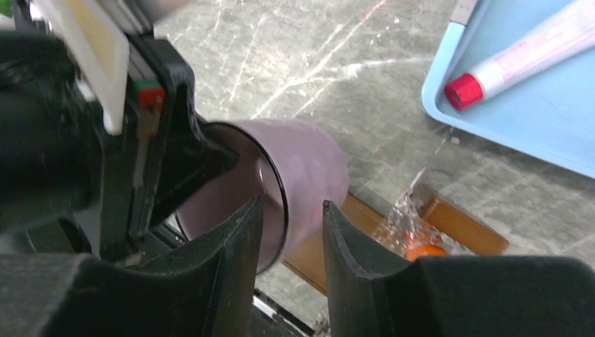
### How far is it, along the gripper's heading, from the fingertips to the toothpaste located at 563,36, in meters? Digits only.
0.157

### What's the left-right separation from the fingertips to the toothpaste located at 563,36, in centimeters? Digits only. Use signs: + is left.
-21.6

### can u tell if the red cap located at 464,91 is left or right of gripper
right

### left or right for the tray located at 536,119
right

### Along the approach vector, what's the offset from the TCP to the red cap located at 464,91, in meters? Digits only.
0.133

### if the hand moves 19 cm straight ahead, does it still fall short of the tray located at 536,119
no

